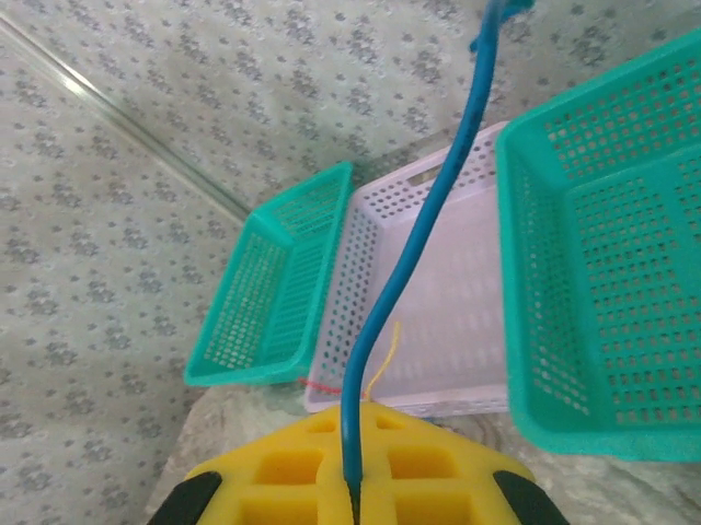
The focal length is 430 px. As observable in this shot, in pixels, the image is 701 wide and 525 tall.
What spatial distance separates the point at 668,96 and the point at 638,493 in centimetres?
35.3

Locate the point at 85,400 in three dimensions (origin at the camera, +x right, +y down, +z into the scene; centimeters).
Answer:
(-44.3, 23.0, 70.6)

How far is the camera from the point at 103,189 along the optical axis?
768 millimetres

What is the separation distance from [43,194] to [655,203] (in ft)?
2.82

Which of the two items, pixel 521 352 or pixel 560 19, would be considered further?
pixel 560 19

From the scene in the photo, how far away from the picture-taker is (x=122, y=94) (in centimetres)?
76.1

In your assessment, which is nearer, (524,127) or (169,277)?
(524,127)

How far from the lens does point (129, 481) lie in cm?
73.8

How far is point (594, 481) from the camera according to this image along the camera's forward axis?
0.33m

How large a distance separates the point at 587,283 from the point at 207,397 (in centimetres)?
63.4

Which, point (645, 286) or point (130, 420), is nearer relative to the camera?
point (645, 286)

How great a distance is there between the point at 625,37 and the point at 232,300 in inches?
25.12

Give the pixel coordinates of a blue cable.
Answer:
[436,202]

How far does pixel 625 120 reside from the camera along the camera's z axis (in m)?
0.43

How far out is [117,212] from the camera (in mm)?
782

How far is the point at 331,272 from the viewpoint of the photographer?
55.9 cm

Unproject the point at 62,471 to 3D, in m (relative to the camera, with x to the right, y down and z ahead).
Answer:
(-0.457, 0.331, 0.670)

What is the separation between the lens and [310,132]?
0.71 metres
